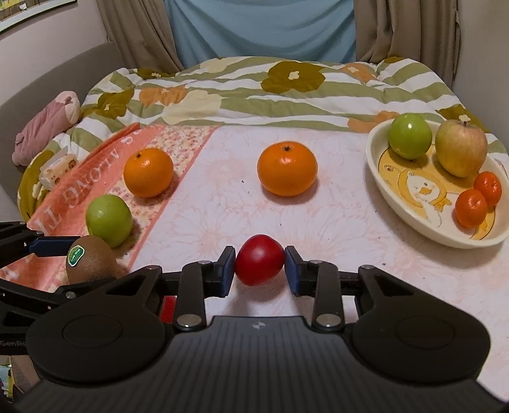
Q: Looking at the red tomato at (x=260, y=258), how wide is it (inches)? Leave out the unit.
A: 1.2
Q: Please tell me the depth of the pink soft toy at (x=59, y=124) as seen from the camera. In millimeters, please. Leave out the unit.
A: 692
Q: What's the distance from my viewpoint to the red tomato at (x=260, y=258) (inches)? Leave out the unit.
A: 5.2
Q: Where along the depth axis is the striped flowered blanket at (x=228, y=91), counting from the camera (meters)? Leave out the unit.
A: 0.872
